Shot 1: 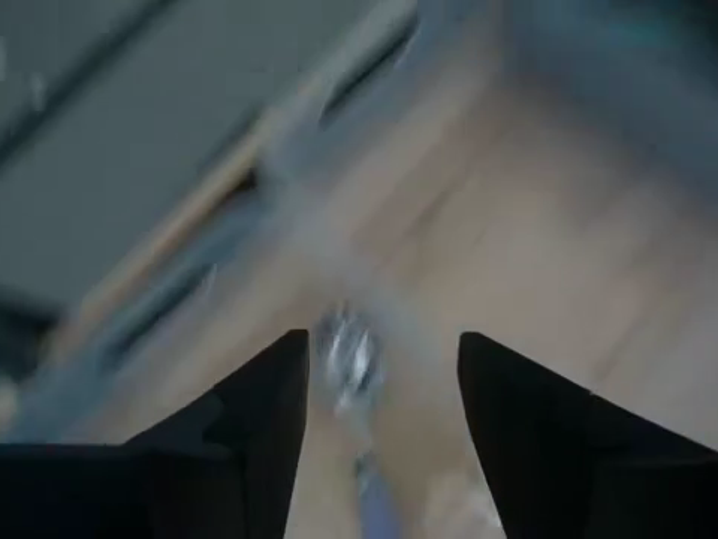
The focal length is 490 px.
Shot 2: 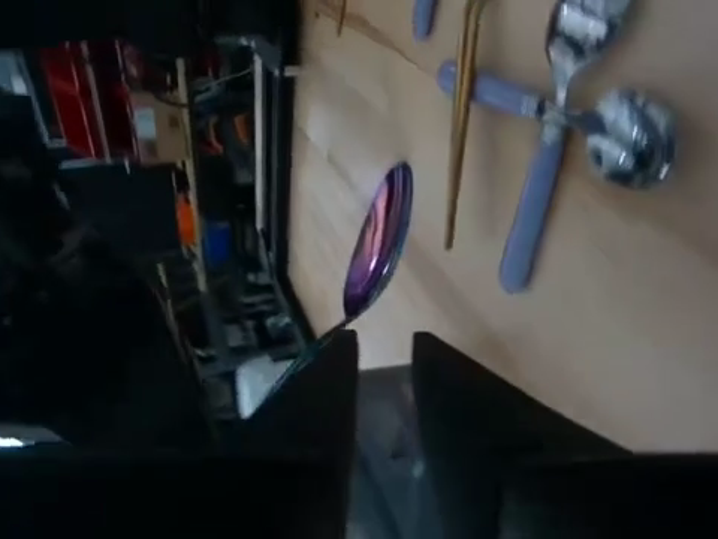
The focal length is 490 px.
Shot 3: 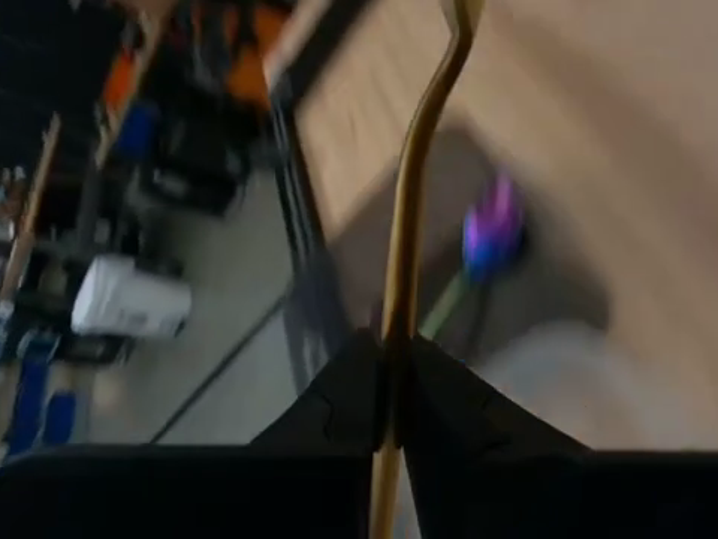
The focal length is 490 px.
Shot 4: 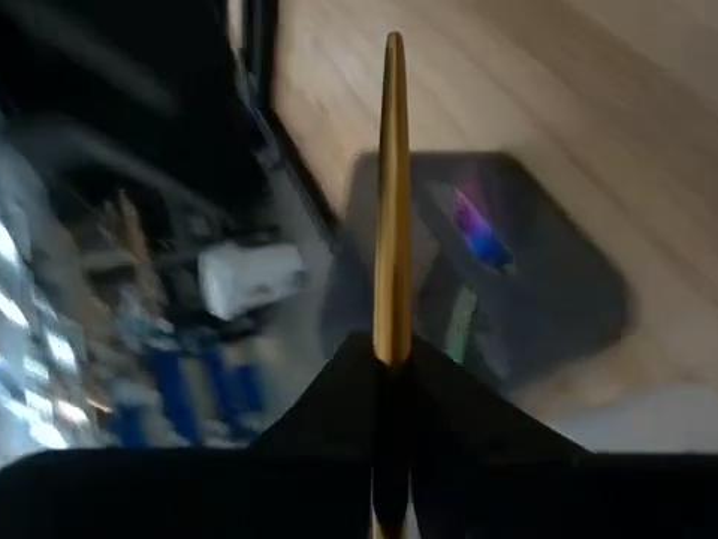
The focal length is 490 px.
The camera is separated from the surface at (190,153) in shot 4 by five inches.
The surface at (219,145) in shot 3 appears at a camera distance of one hundred fourteen inches.
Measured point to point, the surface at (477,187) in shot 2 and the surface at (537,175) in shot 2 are two inches apart.
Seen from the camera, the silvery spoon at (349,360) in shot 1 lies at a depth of nine inches.
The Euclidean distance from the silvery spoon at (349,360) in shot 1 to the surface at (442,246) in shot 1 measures three inches.
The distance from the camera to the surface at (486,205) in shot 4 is nine inches.
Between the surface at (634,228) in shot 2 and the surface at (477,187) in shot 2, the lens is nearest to the surface at (634,228) in shot 2.
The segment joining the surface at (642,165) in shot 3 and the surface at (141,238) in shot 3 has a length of one hundred seventy-nine inches.
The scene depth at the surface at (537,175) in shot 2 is nine inches.
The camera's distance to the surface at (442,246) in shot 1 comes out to ten inches.
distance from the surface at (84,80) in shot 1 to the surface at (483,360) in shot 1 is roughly twelve inches
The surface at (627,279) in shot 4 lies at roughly nine inches from the camera.
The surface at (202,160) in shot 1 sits eleven inches from the camera.
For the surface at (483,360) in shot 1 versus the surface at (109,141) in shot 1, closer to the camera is the surface at (483,360) in shot 1.
